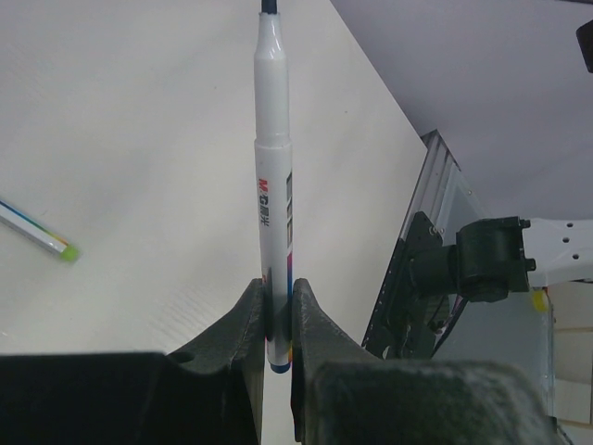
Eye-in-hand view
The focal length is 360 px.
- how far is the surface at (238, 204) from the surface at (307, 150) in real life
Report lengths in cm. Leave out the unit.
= 12.4
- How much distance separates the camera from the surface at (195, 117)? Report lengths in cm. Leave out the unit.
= 32.3
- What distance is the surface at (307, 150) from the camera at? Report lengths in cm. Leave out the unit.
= 41.6
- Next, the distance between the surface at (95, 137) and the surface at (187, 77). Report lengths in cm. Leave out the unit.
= 10.7
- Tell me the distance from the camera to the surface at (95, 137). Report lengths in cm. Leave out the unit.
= 26.1
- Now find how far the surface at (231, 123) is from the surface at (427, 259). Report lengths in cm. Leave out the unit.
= 29.5
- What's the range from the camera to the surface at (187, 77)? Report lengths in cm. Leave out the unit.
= 32.6
